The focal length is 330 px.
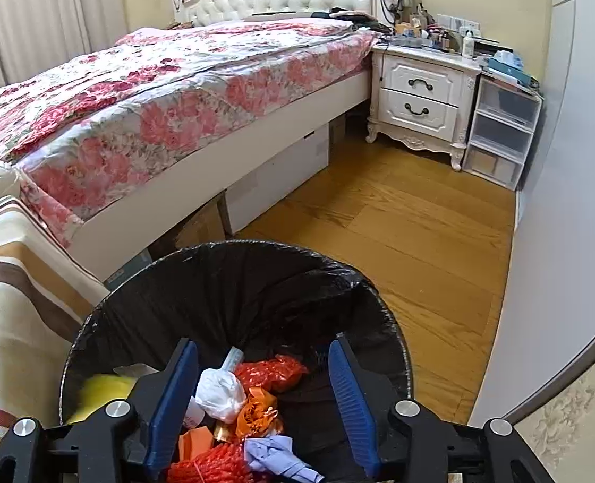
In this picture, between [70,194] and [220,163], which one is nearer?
[70,194]

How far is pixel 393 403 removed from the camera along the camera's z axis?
0.252 feet

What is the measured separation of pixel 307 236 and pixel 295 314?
0.843 meters

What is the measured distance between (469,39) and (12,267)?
73.70 inches

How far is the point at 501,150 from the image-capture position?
1345 mm

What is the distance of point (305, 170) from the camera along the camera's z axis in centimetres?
137.5

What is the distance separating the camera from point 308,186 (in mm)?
1391

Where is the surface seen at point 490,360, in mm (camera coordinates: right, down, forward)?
(543, 312, 750)

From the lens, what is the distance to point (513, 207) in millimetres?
1301

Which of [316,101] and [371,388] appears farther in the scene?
[316,101]

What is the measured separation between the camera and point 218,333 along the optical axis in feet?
1.090

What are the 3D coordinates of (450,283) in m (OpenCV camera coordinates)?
(0.502, 0.129, 0.983)

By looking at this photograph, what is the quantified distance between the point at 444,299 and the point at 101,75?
4.100 ft

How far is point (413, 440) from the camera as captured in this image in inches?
2.44

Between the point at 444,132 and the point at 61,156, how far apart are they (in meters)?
1.540

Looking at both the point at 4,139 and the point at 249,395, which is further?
the point at 4,139

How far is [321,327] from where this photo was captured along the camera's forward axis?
301 millimetres

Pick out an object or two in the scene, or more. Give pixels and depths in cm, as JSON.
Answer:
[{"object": "orange wrapper", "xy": [257, 413], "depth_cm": 25.6}, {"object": "yellow ball", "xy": [103, 390], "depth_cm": 20.7}, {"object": "bed", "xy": [156, 98], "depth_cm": 64.0}, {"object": "white nightstand", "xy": [422, 92], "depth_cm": 137.2}, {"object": "wooden floor", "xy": [396, 240], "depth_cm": 113.5}, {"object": "white wad", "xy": [218, 391], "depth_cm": 27.5}]
